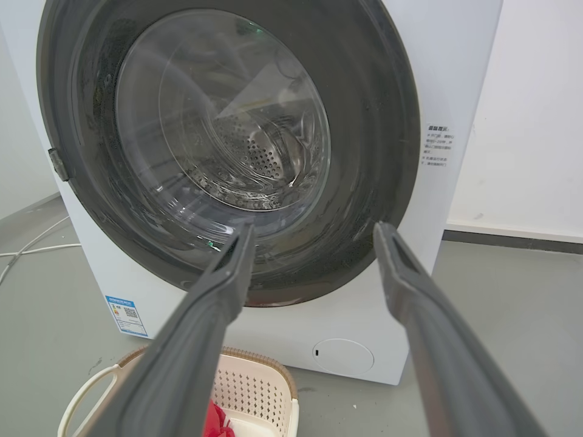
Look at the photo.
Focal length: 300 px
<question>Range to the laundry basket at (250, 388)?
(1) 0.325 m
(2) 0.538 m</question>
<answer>(2) 0.538 m</answer>
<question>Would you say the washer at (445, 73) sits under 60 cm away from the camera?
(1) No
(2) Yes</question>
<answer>(2) Yes</answer>
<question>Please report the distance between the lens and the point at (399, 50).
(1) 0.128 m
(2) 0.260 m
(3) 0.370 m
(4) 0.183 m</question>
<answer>(2) 0.260 m</answer>
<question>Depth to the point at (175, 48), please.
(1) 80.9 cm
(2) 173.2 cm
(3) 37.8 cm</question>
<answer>(3) 37.8 cm</answer>
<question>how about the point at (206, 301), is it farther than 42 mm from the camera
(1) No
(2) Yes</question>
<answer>(2) Yes</answer>
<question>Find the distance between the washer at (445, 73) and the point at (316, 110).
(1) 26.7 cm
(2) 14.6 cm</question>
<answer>(2) 14.6 cm</answer>
